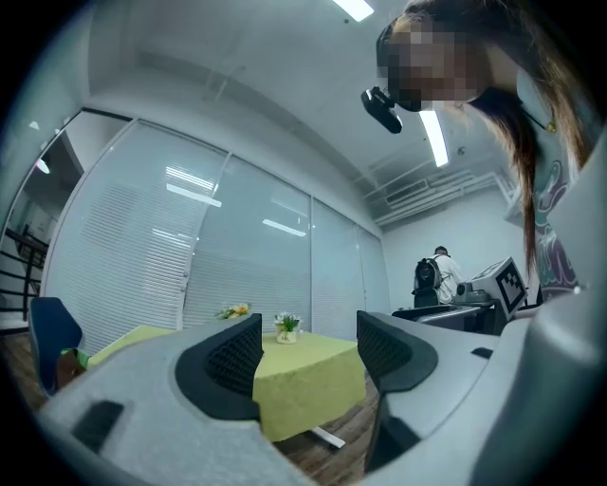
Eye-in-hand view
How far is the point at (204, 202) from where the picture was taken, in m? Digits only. 0.97
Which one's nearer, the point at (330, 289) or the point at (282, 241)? point at (282, 241)
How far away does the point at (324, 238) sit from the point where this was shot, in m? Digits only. 1.81
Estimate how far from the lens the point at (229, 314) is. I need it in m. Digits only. 0.83
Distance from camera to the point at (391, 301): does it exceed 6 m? no
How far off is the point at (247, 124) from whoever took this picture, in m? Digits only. 1.45
